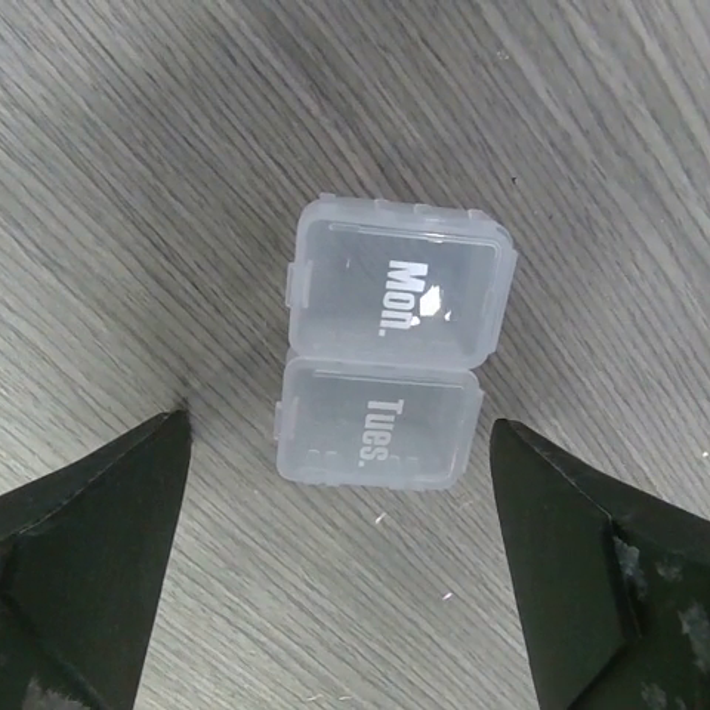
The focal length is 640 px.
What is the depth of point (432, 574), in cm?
17.6
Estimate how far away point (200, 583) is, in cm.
17.3
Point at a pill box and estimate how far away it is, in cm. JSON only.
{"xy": [388, 363], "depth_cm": 12.6}
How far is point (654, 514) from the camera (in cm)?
8.7
